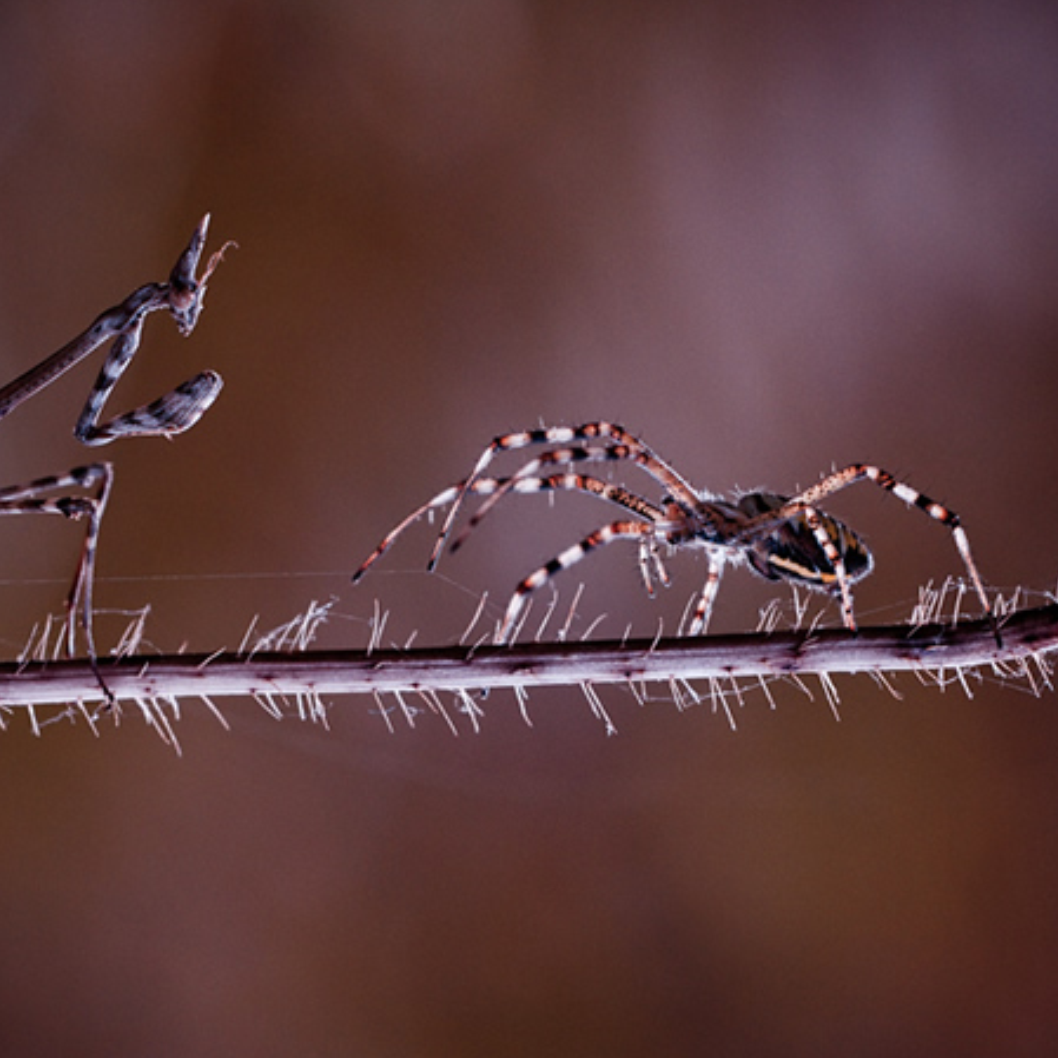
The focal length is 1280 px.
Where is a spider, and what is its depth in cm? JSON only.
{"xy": [682, 521], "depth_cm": 8.1}
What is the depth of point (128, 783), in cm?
11.5
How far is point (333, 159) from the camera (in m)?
0.117
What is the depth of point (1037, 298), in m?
0.110
